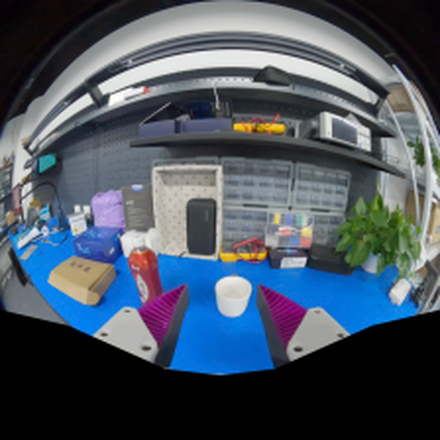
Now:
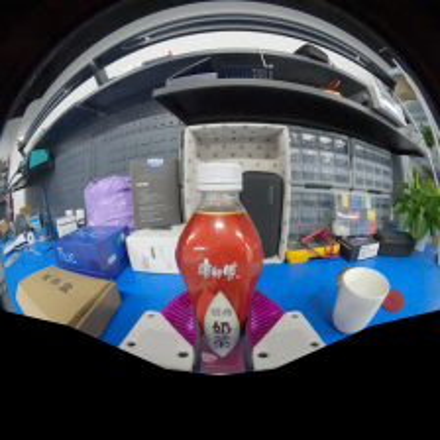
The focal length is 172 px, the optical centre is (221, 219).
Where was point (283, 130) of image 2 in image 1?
[217, 170]
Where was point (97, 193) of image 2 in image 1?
[100, 205]
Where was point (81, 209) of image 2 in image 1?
[87, 205]
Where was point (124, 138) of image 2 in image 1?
[119, 153]
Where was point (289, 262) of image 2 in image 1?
[221, 260]
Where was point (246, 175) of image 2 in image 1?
[190, 203]
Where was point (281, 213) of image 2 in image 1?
[215, 228]
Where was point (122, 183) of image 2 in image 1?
[117, 199]
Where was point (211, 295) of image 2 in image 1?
[135, 273]
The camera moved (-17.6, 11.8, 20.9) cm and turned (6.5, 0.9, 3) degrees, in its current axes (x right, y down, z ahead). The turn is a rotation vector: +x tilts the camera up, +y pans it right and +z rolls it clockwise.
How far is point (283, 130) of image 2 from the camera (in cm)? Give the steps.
Same point in image 1: (217, 170)
Lens distortion: too large to triangulate
Depth ~ 35.1 cm
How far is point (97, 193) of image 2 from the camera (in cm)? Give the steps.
Same point in image 1: (100, 205)
Lens distortion: too large to triangulate
Depth ~ 43.3 cm
